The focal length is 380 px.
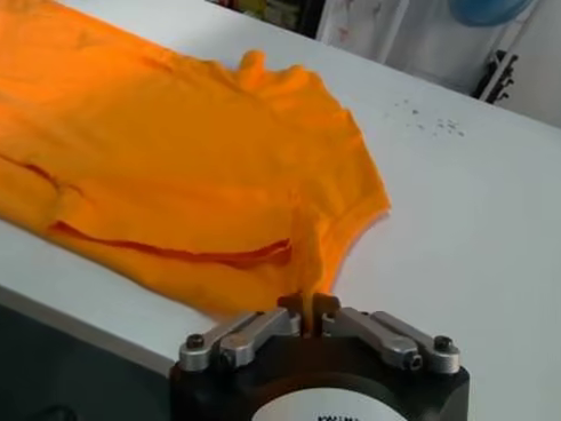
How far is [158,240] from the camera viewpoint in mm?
273

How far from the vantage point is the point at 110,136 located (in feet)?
1.074

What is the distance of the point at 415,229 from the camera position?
33.6cm

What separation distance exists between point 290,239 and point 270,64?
13.26 inches

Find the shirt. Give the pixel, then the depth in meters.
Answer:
(147, 149), 0.329 meters

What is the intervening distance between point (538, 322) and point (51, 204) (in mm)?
382

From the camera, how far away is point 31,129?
12.07 inches

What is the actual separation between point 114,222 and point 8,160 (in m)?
0.098

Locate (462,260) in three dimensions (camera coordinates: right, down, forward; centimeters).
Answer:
(15.8, 4.3, 32.0)

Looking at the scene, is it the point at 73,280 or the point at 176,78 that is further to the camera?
the point at 176,78

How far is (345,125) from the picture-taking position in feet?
1.413

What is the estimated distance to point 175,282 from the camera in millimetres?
258

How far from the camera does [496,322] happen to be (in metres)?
0.278

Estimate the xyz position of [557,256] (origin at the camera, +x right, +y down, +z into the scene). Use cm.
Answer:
(27.1, 4.5, 35.7)

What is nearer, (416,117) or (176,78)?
(176,78)

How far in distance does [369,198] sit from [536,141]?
1.272 ft

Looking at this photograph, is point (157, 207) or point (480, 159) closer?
point (157, 207)

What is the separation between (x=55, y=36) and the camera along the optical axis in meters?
0.440
